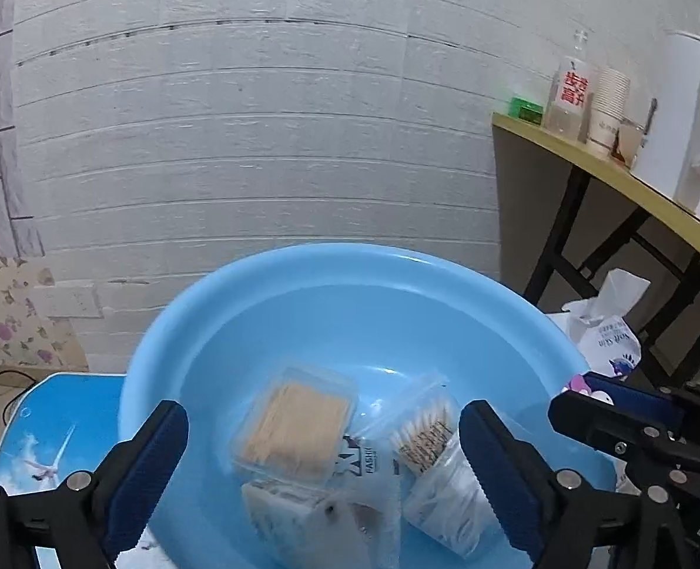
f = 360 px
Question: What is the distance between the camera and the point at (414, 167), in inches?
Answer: 24.7

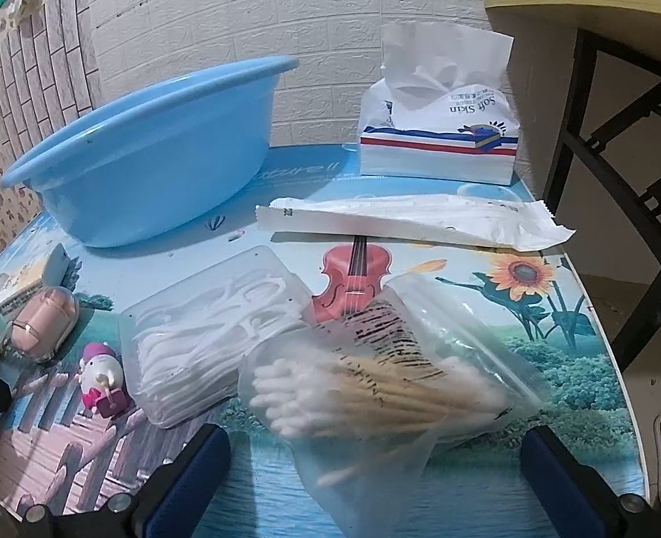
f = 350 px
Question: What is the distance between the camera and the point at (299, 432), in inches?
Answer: 3.6

